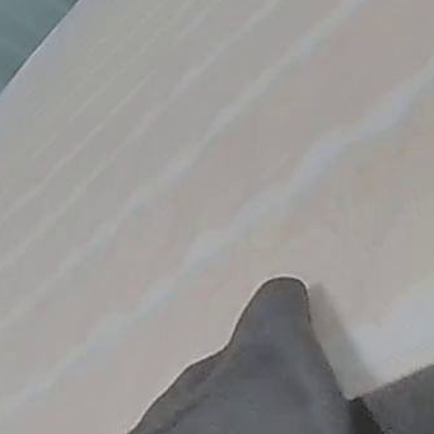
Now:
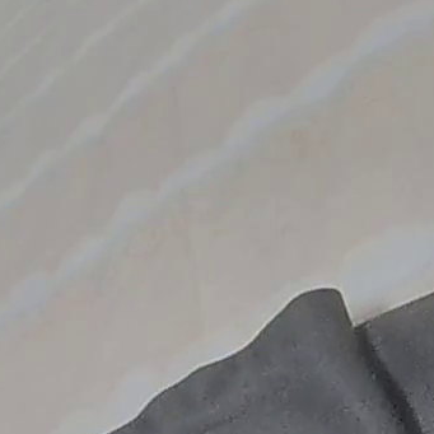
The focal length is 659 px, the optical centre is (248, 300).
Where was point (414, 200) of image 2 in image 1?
out of view
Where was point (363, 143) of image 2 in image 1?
[428, 170]
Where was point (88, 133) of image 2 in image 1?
[176, 168]
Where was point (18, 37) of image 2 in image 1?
[133, 76]
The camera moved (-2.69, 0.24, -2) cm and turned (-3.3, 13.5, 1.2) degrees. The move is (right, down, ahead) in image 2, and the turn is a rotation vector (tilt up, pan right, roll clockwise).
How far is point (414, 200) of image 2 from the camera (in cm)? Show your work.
Same point in image 1: out of view, so can't triangulate
Depth by eye ≈ 16.4 cm
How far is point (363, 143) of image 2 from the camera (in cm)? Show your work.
Same point in image 1: (428, 170)
Lens distortion: too large to triangulate
Depth by eye ≈ 18.4 cm
